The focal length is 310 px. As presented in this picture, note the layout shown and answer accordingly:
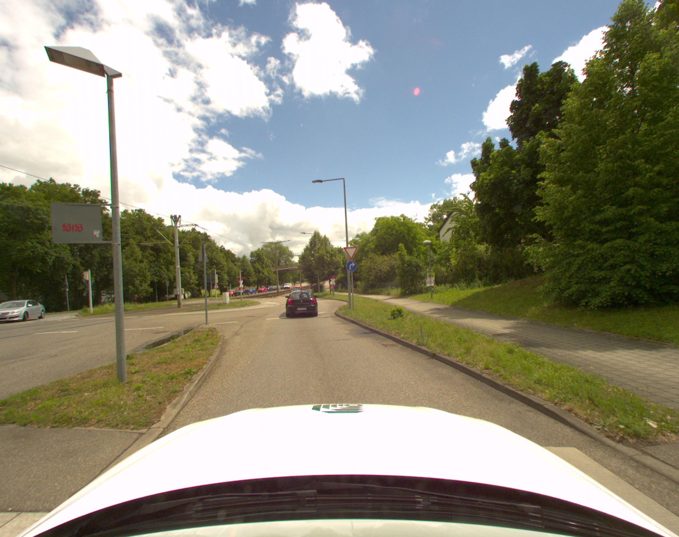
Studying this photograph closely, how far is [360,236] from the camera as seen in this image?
48342mm

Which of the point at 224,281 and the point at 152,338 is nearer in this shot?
the point at 152,338

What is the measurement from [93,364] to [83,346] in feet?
10.7

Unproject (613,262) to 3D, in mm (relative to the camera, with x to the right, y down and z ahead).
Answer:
(7384, -137, 8553)

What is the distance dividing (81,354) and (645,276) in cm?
1463

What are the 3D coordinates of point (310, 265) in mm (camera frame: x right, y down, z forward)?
(-4400, -367, 46932)

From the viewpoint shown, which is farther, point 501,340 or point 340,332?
point 340,332

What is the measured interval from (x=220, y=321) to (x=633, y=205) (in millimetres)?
15901

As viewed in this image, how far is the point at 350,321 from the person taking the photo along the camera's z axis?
13.6 metres

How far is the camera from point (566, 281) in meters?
9.78

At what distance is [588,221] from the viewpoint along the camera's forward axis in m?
9.42

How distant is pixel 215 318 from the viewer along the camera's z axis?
54.0ft

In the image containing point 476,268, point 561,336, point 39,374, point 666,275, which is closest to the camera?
point 39,374

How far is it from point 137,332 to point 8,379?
6529mm

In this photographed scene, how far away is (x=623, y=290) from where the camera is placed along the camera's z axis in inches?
322

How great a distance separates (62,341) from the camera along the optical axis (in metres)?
10.0

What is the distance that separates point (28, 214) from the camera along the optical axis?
2977 cm

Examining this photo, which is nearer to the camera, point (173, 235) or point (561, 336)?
point (561, 336)

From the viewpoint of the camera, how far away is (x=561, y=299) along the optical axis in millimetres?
10310

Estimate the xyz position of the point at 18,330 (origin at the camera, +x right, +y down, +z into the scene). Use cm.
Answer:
(-1467, 279, 1376)

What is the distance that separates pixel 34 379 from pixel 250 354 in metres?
3.90

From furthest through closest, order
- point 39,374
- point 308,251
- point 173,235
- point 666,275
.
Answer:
point 173,235, point 308,251, point 666,275, point 39,374

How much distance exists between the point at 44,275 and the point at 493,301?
145 feet
